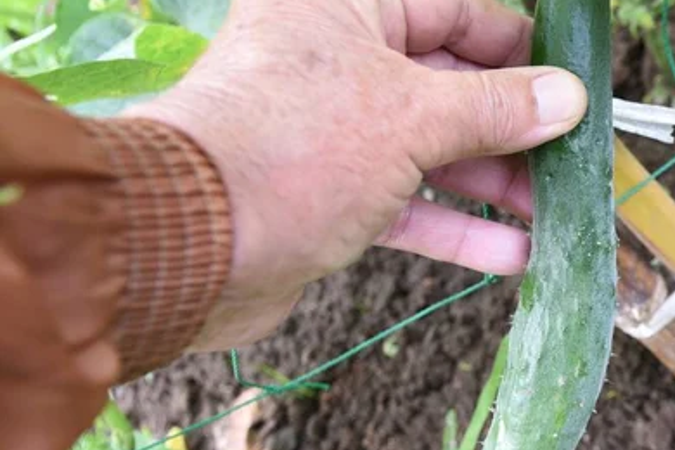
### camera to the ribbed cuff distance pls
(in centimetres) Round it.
Close to 40cm.

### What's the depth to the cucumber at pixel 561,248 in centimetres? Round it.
Roughly 49cm from the viewpoint.

